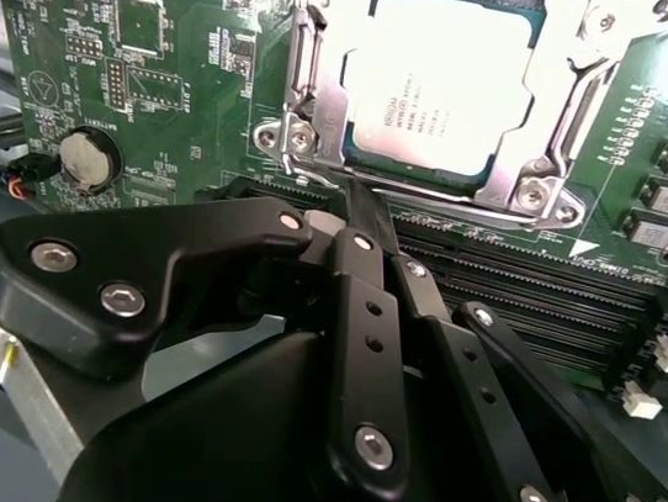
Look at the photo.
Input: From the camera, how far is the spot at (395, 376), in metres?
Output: 0.077 metres
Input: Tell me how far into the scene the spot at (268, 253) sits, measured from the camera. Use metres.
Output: 0.103 metres
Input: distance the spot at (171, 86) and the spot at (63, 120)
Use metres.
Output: 0.049 metres
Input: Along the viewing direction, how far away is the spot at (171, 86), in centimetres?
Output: 15.5 centimetres
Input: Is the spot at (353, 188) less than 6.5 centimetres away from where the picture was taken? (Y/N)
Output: N
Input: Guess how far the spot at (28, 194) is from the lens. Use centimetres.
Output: 17.2 centimetres
